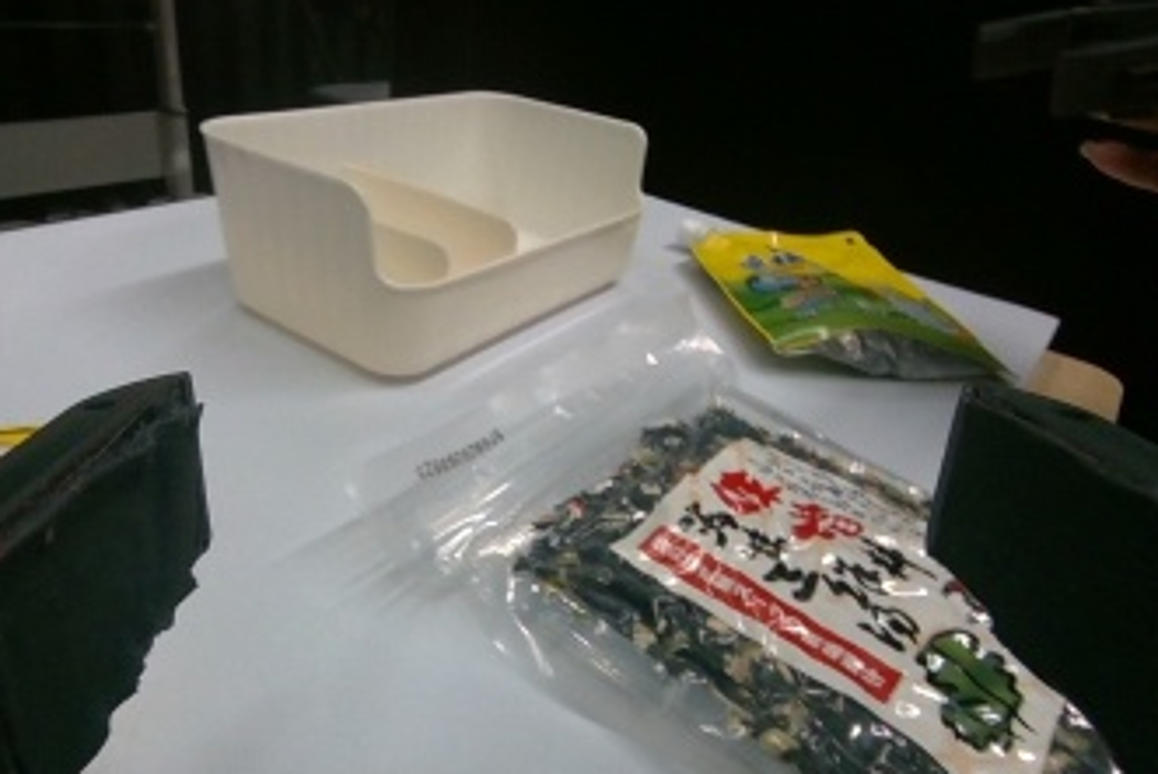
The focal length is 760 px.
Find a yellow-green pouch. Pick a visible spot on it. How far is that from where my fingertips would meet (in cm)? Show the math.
Where the fingertips would meet: at (561, 433), depth ≈ 11.4 cm
Yellow-green pouch: at (830, 295), depth ≈ 42.4 cm
Forward = object depth - fingertip depth = 42.4 - 11.4 = 31.0 cm
Right of the fingertips ≈ 17.7 cm
Down from the fingertips ≈ -5.6 cm
Straight-line distance = √(forward² + right² + down²) = √(31.0² + 17.7² + (-5.6)²) = 36.1 cm
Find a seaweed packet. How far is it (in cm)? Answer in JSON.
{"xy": [785, 607], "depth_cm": 21.9}
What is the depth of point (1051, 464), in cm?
7.4
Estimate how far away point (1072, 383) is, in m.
0.45
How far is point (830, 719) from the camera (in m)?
0.19
